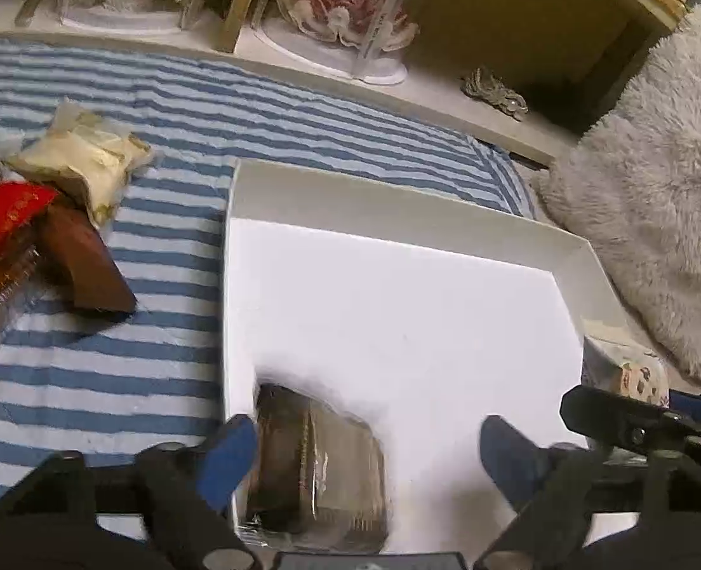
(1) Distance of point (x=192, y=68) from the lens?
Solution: 0.396 meters
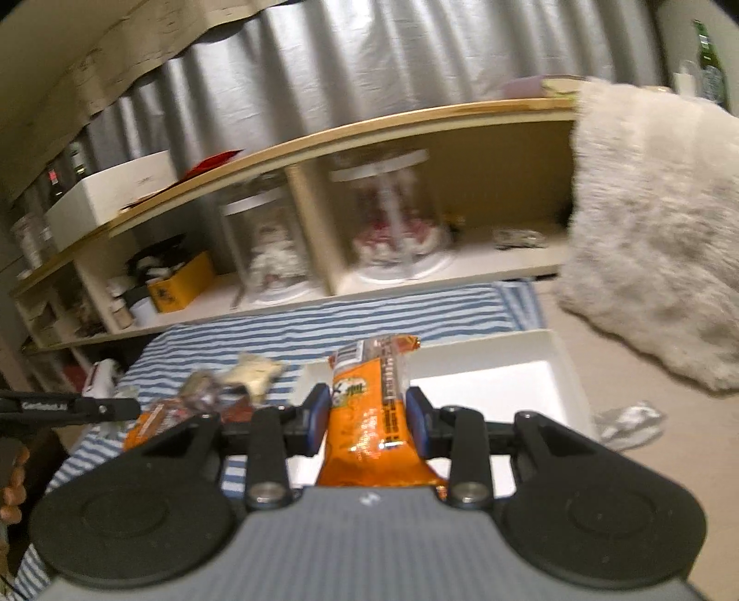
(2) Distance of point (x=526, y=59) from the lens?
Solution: 0.582 meters
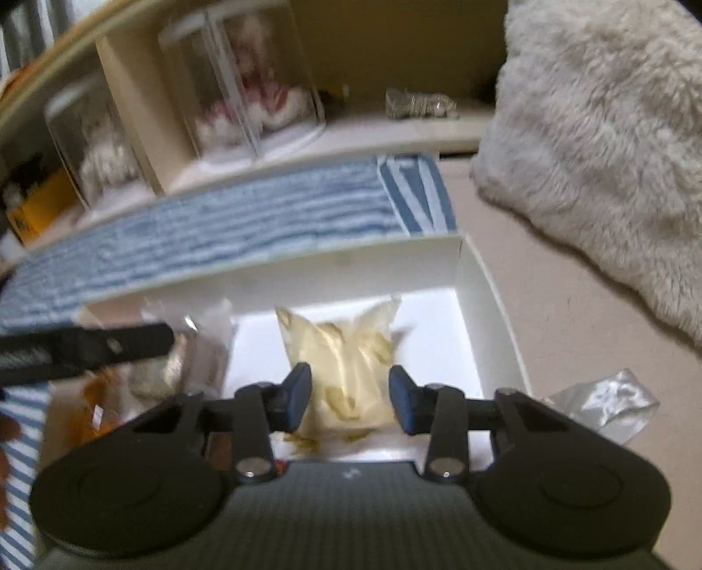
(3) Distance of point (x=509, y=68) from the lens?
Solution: 0.223 meters
